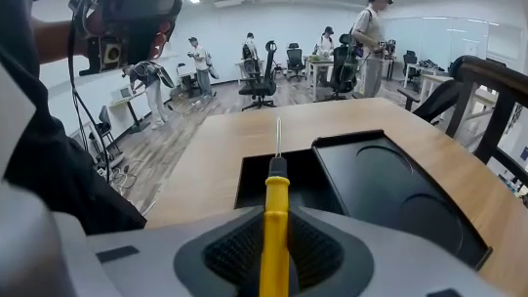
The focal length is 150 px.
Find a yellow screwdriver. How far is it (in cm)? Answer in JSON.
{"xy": [273, 223], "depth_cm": 10.1}
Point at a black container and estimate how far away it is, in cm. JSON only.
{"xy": [405, 197], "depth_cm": 13.0}
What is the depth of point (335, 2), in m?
3.976
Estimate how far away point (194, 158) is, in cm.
34.4
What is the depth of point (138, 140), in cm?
215.3
